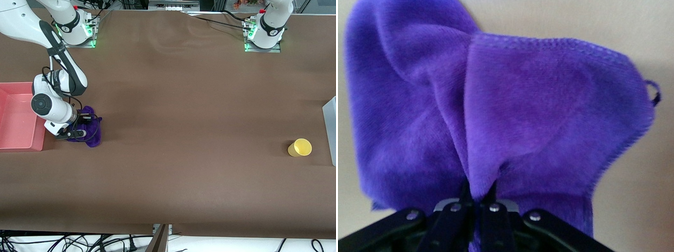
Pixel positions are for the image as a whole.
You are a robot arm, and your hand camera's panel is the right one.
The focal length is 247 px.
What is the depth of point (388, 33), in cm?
12.5
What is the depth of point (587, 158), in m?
0.148
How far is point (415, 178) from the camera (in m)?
0.144
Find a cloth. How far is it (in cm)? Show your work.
Position in the image: (503, 118)
Edge pixels: (348, 85), (650, 125)
Apparent size = √((650 - 348)² + (125 - 85)²) = 305 px
Real size ≈ 17.3 cm
Depth = focal length · real size / apparent size = 247 · 17.3 / 305 = 14.0 cm
